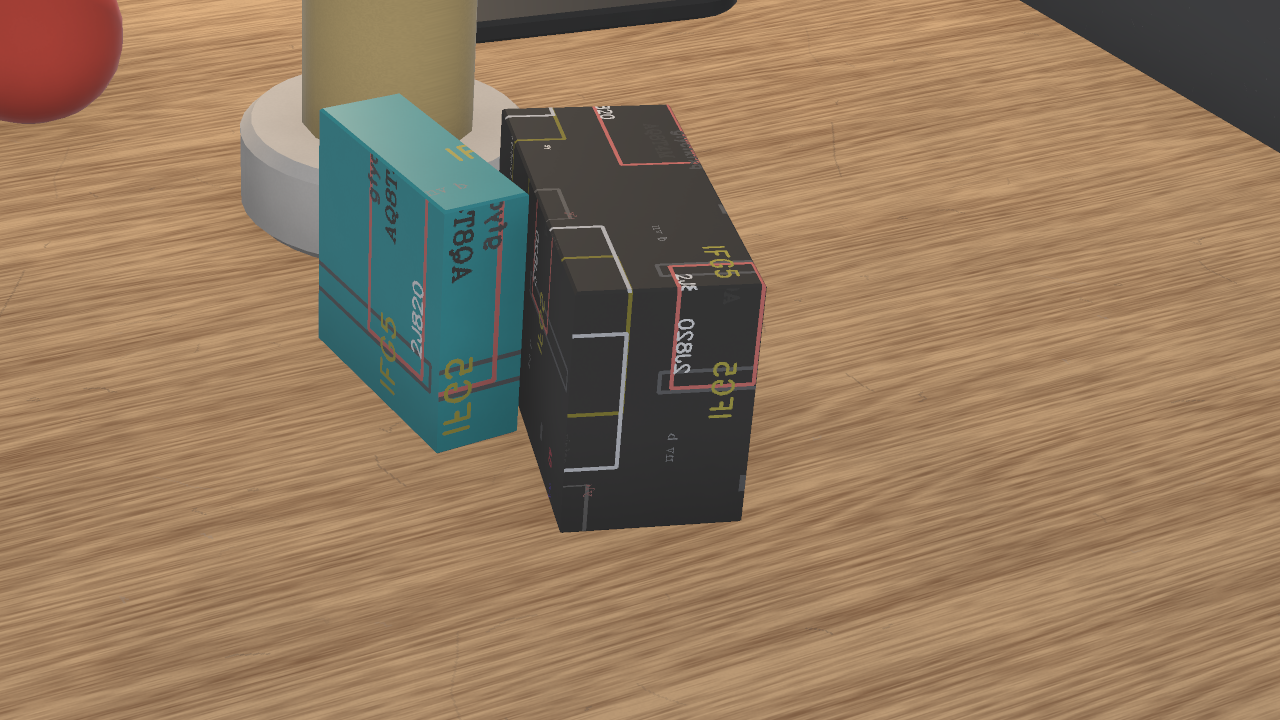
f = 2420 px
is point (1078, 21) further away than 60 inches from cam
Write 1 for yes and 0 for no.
0
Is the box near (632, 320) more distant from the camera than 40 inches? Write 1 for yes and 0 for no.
0
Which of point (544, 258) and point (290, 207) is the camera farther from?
It would be point (290, 207).
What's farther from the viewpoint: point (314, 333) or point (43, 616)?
The more distant is point (314, 333).
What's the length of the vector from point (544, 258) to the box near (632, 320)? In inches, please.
Roughly 1.9 inches in a straight line.
